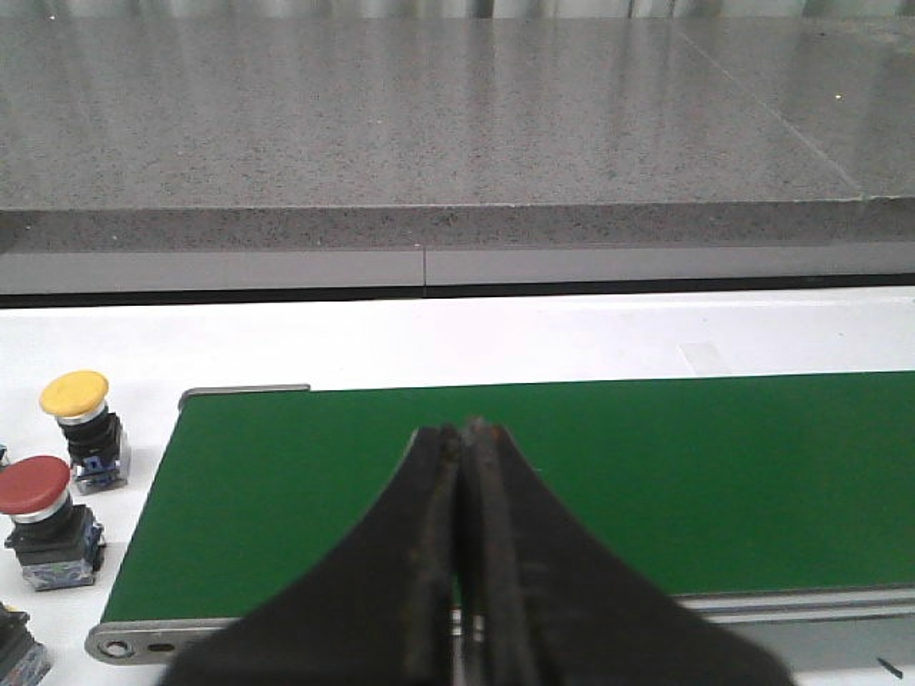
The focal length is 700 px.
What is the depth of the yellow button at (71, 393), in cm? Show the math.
True size: about 3.7 cm
Edges: (42, 393), (106, 393)
Size in pixels = 106 - 42 = 64 px
Distance from the camera = focal length * true size / size in pixels = 700 * 3.7 / 64 = 40.5 cm
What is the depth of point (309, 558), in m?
0.34
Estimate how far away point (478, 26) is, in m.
1.06
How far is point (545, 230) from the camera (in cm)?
60.2
